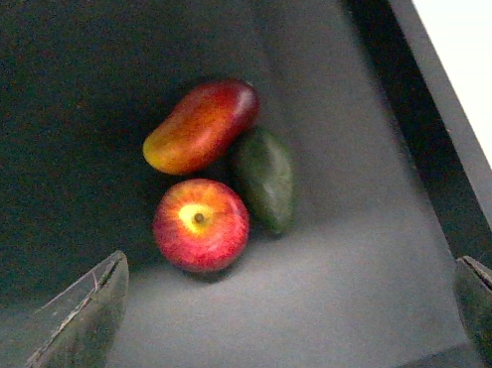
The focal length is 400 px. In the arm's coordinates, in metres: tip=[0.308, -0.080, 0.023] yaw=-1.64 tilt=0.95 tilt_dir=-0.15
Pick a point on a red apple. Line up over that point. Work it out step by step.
Red apple: pixel (201, 220)
Where the gripper would land: (231, 329)
Gap right in the image: about -0.028 m
Gap up in the image: about 0.070 m
Image right, in the arm's axes = (cos(yaw), sin(yaw)) = (cos(-1.64), sin(-1.64)) = (-0.069, -0.998)
Image up, in the arm's axes = (-sin(yaw), cos(yaw)) = (0.998, -0.069)
Move = gap right * image right + gap up * image up = -0.028 * (-0.069, -0.998) + 0.070 * (0.998, -0.069) = (0.072, 0.023) m
Target = tip + move = (0.308, -0.080) + (0.072, 0.023) = (0.380, -0.057) m
Length of the move = sqrt(0.072^2 + 0.023^2) = 0.076 m
Already lined up (within 0.02 m)? 0.076 >= 0.02, so no
